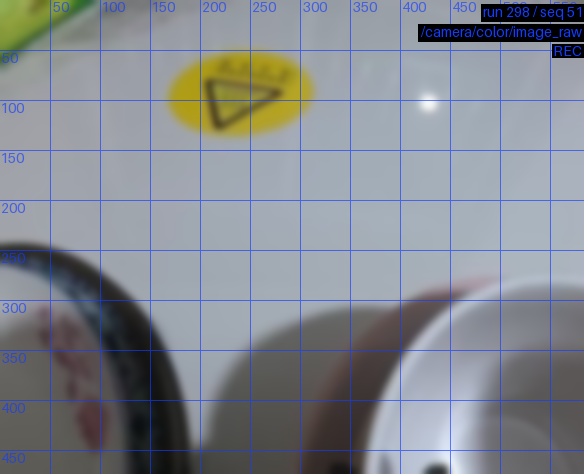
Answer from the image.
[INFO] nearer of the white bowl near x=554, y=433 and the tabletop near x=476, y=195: white bowl
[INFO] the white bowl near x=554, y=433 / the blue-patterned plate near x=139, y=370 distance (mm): 160
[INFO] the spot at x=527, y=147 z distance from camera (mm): 321
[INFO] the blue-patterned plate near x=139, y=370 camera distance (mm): 187
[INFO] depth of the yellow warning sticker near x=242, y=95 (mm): 329
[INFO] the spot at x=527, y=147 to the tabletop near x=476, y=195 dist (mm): 75
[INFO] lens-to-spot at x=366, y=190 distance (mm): 282
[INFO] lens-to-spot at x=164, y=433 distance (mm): 173
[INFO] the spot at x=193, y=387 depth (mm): 210
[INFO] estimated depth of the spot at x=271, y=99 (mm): 327
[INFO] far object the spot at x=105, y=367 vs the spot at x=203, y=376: spot at x=203, y=376
